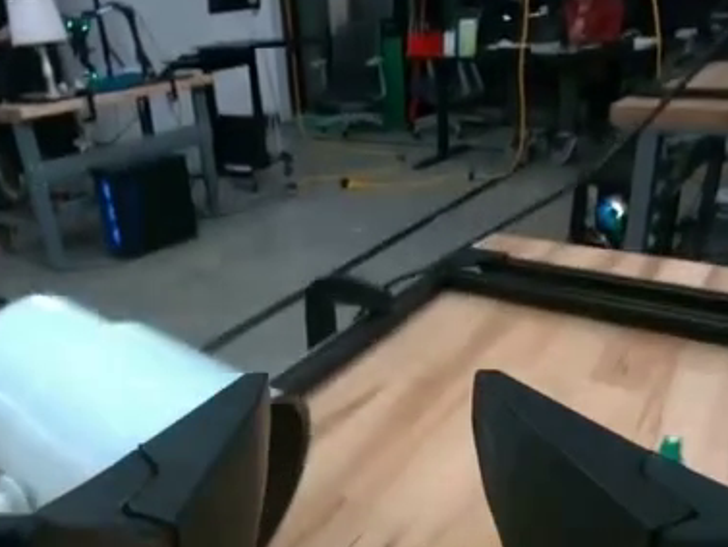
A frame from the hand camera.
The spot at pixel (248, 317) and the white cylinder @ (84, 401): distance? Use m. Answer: 2.357m
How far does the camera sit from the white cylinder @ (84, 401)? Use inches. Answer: 10.2in
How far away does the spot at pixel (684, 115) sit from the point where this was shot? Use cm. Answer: 168.3cm
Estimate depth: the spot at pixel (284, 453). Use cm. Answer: 29.8cm
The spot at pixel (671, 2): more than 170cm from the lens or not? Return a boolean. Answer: True
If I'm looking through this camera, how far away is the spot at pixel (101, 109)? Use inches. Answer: 120.8in
